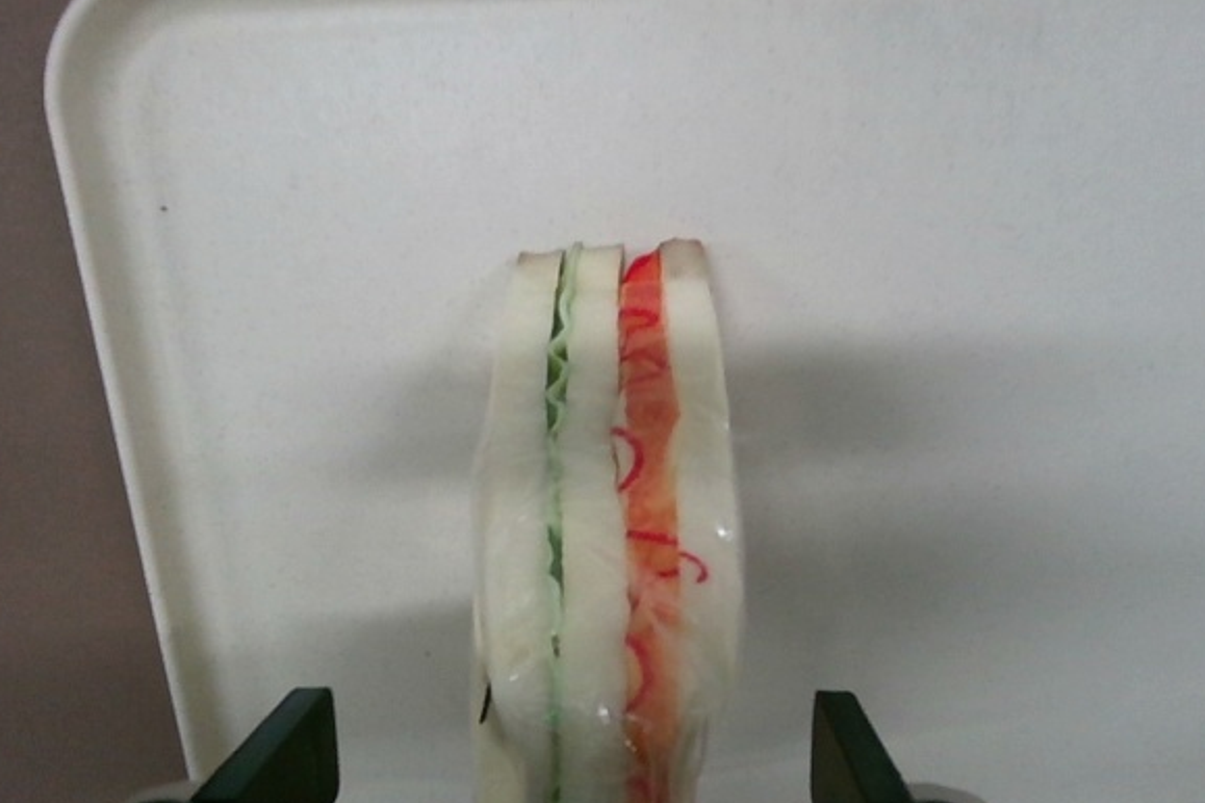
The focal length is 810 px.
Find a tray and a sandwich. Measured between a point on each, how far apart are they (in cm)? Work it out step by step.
Tray: pixel (1008, 246), depth ~ 20.8 cm
Sandwich: pixel (604, 560), depth ~ 13.9 cm
Gap in the image plane ~ 12.4 cm
Depth gap = 20.8 - 13.9 = 6.9 cm
Distance = sqrt(gap in the image plane**2 + depth gap**2) = sqrt(12.4**2 + 6.9**2) = 14.2 cm
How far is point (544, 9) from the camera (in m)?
0.188
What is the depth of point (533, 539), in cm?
14.2
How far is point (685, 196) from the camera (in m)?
0.201
